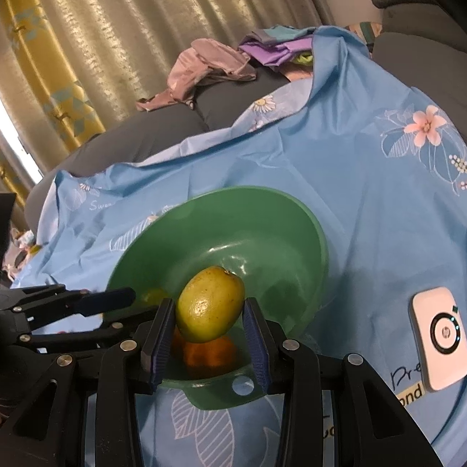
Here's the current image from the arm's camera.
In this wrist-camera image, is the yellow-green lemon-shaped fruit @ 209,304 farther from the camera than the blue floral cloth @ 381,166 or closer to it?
closer
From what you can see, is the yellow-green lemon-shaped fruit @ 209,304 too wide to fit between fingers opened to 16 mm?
yes
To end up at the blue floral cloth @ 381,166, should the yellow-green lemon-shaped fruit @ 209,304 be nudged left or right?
right
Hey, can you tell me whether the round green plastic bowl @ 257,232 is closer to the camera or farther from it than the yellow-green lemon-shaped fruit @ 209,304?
farther
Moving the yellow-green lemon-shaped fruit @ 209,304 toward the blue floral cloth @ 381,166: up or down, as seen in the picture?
up
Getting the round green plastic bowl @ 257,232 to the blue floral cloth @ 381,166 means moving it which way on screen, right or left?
right
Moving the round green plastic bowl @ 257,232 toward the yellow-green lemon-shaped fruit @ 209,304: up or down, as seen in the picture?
down
